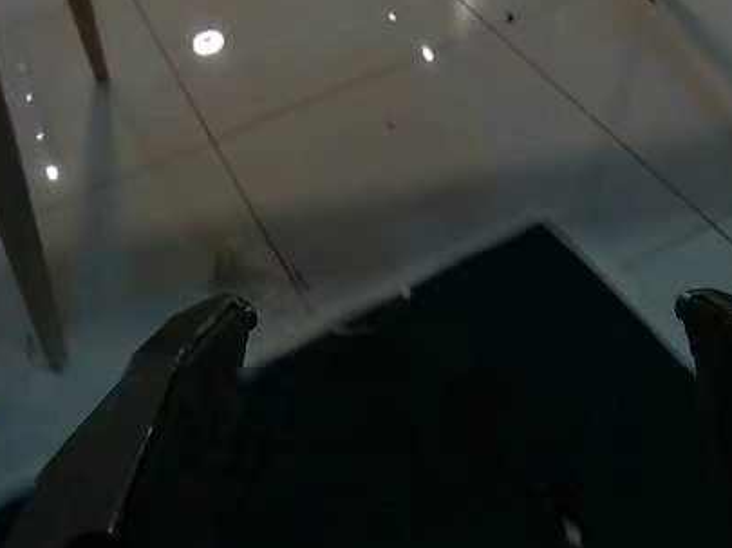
pixel 637,228 distance from viewpoint - 98.1 centimetres
camera-to-pixel 691,15 distance - 124.7 centimetres
pixel 20,449 depth value - 88.3 centimetres
